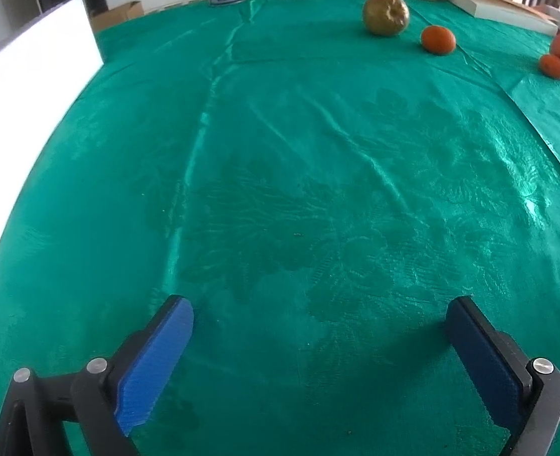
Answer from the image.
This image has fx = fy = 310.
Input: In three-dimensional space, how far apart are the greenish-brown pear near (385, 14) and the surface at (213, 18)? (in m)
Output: About 0.227 m
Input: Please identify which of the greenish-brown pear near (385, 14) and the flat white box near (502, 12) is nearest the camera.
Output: The greenish-brown pear
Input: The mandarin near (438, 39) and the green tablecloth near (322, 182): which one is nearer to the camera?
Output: The green tablecloth
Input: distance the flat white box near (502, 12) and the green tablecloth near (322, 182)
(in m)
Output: About 0.474 m
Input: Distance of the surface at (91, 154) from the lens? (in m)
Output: About 0.190 m
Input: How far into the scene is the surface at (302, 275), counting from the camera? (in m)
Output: About 0.124 m
